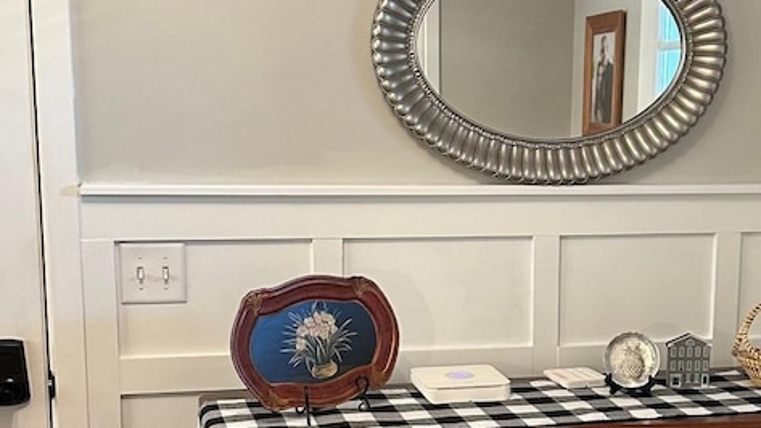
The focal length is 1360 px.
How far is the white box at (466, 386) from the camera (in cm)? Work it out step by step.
Edge pixels: (413, 385), (509, 381)
True span ≈ 18.7 cm
Apparent span = √((509 − 413)² + (385 − 381)²) = 96 px
Distance = focal length × true span ÷ apparent span = 1360 × 18.7 ÷ 96 = 264.9 cm
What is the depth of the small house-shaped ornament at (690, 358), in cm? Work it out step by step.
Edge pixels: (686, 333), (686, 389)
True span ≈ 11.7 cm
Apparent span = 389 − 333 = 56 px
Distance = focal length × true span ÷ apparent span = 1360 × 11.7 ÷ 56 = 284.1 cm
